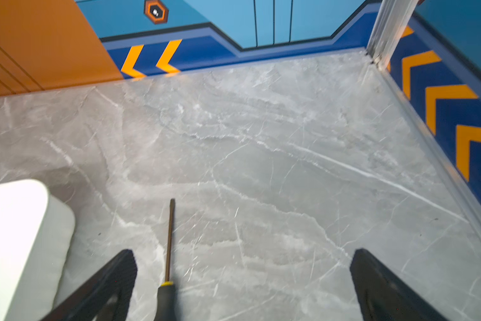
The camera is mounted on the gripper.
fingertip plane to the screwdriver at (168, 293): 73 millimetres
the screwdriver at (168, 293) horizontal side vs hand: Left
